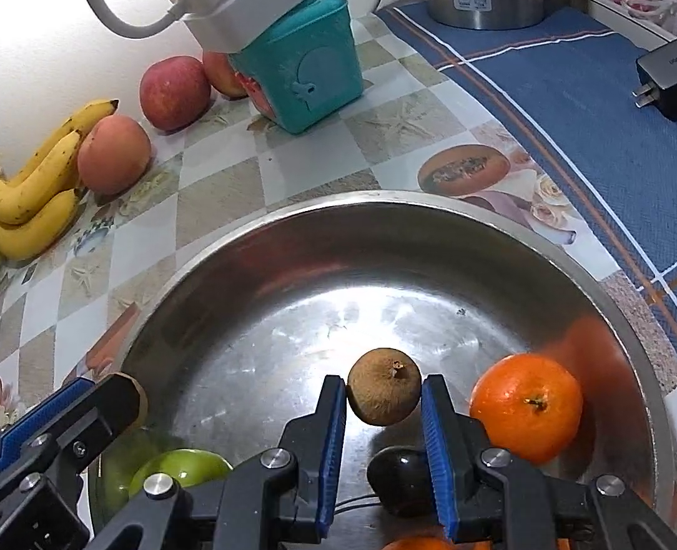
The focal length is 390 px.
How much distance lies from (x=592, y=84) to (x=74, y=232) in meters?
0.47

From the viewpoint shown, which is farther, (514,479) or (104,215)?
(104,215)

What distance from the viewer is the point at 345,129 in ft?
0.82

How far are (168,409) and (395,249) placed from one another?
0.14 meters

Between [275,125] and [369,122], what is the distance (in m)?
0.08

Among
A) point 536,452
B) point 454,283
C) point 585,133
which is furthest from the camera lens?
point 585,133

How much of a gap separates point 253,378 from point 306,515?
0.370ft

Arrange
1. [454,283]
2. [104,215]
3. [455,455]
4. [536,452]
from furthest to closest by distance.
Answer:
1. [104,215]
2. [454,283]
3. [536,452]
4. [455,455]

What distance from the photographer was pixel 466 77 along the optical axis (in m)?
0.25

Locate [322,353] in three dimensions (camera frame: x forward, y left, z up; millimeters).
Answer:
(170, 7, -35)

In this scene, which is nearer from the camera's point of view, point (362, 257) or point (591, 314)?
point (591, 314)

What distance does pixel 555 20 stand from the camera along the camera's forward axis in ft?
0.93

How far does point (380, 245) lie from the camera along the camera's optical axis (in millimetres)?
171

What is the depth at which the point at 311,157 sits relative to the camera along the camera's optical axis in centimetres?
24.5

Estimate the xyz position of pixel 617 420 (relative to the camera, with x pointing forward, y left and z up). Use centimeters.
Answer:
(9.9, -9.5, -5.0)

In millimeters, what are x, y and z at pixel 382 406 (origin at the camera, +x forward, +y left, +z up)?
(116, -14, -42)

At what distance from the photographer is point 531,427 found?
10.0 centimetres

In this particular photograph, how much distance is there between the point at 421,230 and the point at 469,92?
0.15 m

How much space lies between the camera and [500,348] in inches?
5.74

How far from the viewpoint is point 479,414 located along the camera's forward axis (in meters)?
0.11

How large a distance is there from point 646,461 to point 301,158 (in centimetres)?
24.7

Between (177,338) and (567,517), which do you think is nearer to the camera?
(567,517)

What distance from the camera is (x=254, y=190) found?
242 millimetres
